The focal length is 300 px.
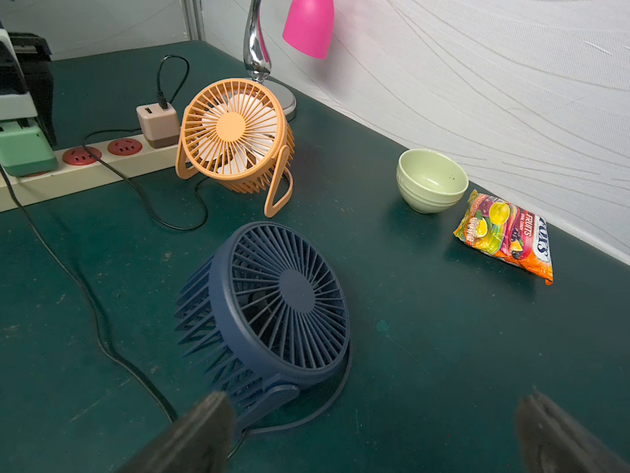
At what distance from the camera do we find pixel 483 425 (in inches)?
10.78

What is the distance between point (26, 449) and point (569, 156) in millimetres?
737

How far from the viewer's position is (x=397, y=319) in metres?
0.348

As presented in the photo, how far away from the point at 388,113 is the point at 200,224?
0.436m

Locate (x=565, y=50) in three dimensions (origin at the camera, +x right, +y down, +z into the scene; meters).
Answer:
(0.389, -0.271, 0.410)

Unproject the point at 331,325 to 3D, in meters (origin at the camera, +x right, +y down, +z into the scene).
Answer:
(0.017, 0.074, 0.269)

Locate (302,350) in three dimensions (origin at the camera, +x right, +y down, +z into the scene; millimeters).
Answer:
(-7, 77, 221)

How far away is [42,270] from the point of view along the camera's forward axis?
1.167ft

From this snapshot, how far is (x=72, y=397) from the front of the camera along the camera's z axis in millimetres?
278

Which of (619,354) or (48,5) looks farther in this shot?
(48,5)

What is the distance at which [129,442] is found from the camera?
0.258 meters

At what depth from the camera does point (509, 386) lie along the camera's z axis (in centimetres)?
30.2

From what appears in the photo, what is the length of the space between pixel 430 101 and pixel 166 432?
62.9 cm

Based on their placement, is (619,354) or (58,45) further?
(58,45)

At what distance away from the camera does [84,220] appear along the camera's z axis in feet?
1.334

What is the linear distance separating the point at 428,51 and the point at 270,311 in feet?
1.768

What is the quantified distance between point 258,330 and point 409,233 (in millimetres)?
315

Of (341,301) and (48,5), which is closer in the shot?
(341,301)

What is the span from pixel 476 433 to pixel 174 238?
0.395 m

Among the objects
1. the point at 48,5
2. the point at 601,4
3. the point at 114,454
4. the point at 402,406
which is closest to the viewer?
the point at 114,454

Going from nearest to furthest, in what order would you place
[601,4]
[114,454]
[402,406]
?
[114,454] → [402,406] → [601,4]

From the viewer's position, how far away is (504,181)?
544mm

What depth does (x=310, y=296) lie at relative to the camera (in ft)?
0.862
